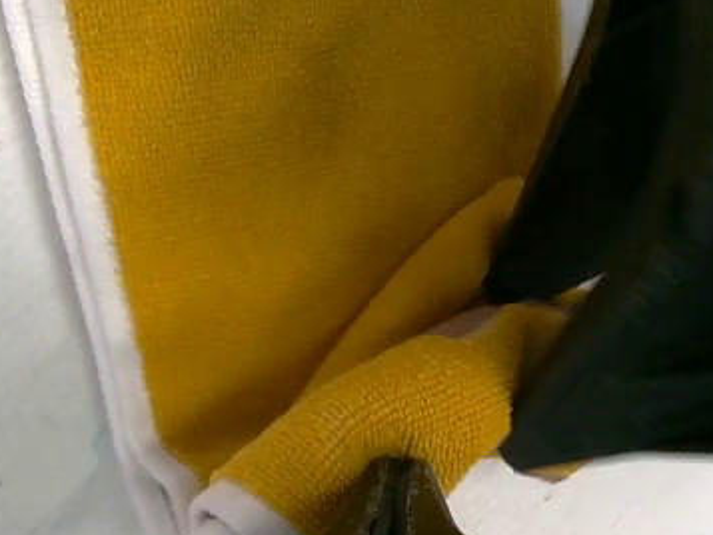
<question>Please tell me the depth of the towel at [314, 156] as seen from the camera. A rough figure will do. Use a full sentence.</question>
<answer>The camera sees the towel at [314, 156] at a depth of 18cm.</answer>
<question>Depth of point [64, 444] from the viewer? A rough figure will do. Use a full sentence.</question>
<answer>Point [64, 444] has a depth from the camera of 18cm.</answer>
<question>From where this photo was taken, how far away is point [578, 272]? A rough figure will do. Use a full sentence.</question>
<answer>The range from the camera to point [578, 272] is 19cm.</answer>
<question>Hey, which is nearer the camera, point [142, 342] or point [498, 130]? Use a full sentence.</question>
<answer>The nearer to the camera, of point [142, 342] and point [498, 130], is point [142, 342].</answer>
